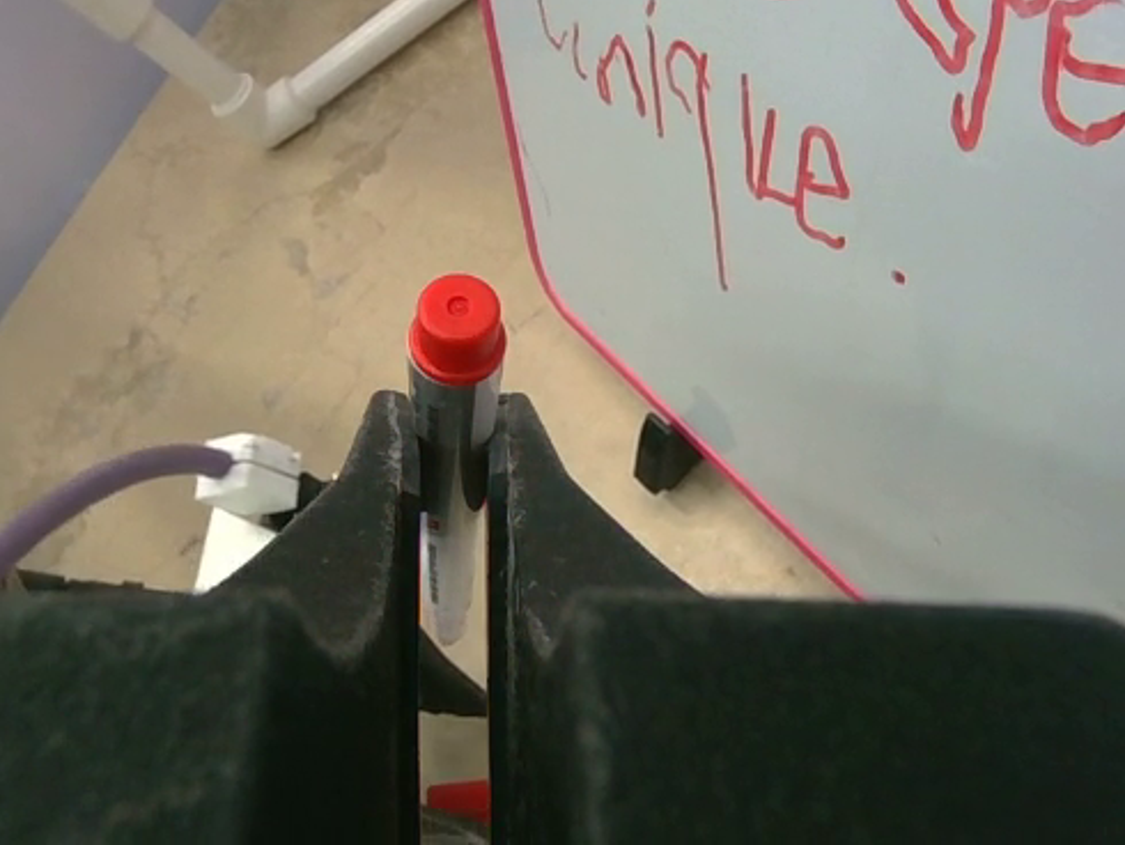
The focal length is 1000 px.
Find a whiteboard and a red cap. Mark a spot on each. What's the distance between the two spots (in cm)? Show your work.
Whiteboard: pixel (953, 8), depth ~ 17.6 cm
Red cap: pixel (460, 315), depth ~ 10.9 cm
Gap in the image plane ~ 10.3 cm
Depth gap = 17.6 - 10.9 = 6.7 cm
Straight-line distance = sqrt(gap in the image plane**2 + depth gap**2) = sqrt(10.3**2 + 6.7**2) = 12.3 cm
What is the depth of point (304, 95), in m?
0.633
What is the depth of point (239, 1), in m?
0.806
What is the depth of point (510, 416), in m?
0.137
